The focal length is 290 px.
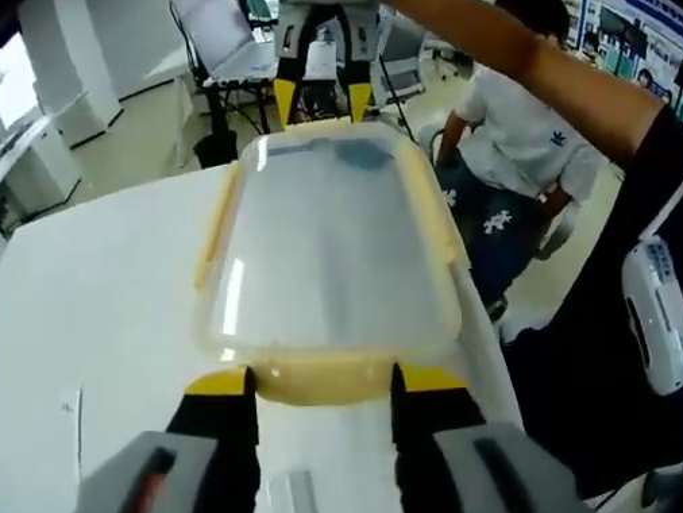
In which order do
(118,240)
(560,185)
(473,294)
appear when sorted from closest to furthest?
(473,294), (118,240), (560,185)

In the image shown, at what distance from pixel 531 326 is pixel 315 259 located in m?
0.549

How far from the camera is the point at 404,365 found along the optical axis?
10.4cm

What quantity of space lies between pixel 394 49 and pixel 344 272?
1579 millimetres

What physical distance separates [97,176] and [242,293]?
2903 millimetres

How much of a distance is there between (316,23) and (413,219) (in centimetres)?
20.5

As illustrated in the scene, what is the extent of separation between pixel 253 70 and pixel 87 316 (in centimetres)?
56.2

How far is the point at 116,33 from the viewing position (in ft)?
7.146

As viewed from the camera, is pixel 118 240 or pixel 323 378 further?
pixel 118 240

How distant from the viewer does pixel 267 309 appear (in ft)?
0.492

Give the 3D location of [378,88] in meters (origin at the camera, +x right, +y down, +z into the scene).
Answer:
(0.220, -0.913, 1.358)

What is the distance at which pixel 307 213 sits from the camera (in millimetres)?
187

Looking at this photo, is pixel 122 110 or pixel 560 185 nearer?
pixel 560 185

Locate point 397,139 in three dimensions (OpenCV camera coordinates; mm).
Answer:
(50, -100, 229)

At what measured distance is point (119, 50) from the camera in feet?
7.958

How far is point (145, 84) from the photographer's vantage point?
10.105 feet

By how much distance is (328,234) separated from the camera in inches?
7.05

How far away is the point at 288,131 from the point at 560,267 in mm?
1758

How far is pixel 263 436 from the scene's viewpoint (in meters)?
0.249

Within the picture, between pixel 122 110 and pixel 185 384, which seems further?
pixel 122 110

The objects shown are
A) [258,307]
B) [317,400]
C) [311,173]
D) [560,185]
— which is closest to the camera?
[317,400]

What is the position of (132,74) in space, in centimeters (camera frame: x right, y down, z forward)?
(-323.3, -280.0, 285.4)

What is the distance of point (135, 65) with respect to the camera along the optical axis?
275.4 centimetres
